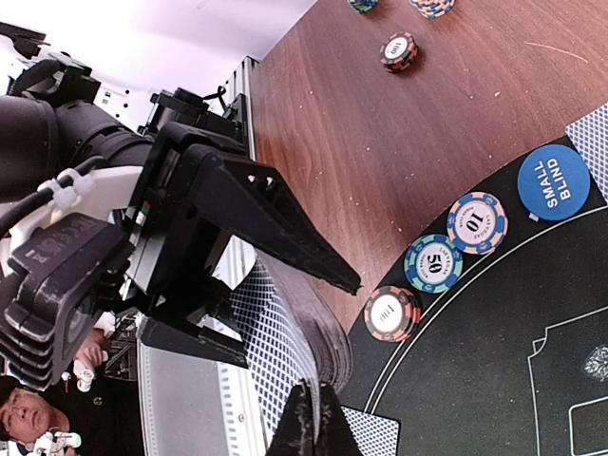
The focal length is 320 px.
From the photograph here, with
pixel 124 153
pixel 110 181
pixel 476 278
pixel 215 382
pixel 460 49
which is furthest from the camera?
pixel 215 382

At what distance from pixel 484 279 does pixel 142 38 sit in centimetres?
66.7

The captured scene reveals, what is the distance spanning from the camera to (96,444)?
2.274ft

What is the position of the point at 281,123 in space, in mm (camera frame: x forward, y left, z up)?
(413, 36, 136)

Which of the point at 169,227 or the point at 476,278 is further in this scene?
the point at 476,278

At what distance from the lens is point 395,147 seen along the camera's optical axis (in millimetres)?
263

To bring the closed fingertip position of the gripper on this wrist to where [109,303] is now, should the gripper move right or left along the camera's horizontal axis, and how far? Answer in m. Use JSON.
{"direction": "left", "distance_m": 0.069}

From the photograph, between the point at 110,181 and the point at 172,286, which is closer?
the point at 110,181

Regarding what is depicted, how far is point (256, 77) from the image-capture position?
0.515m

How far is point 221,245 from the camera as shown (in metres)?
0.180

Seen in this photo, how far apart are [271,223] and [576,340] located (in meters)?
0.175

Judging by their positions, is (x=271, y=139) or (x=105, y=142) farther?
(x=271, y=139)

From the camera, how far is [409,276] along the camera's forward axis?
0.218 m

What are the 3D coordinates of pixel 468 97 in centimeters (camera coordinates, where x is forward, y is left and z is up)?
(21.7, -12.5, 10.0)

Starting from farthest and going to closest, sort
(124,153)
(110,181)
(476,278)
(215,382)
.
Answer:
(215,382) > (476,278) > (124,153) > (110,181)

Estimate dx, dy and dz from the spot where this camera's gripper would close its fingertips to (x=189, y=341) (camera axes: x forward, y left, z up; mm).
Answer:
(42, 56, 2)

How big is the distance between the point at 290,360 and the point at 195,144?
0.088m

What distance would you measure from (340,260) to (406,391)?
5.12 inches

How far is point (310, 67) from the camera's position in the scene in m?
0.395

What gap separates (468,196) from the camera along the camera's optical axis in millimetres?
192

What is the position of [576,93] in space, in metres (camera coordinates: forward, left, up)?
(0.152, -0.180, 0.089)

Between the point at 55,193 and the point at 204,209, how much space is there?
0.183 feet

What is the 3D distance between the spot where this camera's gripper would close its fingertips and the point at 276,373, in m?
0.024

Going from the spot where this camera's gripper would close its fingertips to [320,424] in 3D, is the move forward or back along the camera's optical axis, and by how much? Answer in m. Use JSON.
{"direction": "back", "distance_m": 0.023}

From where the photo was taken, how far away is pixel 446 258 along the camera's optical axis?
0.199 m

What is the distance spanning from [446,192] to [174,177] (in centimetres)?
18.3

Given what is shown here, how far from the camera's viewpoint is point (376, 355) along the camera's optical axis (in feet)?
0.742
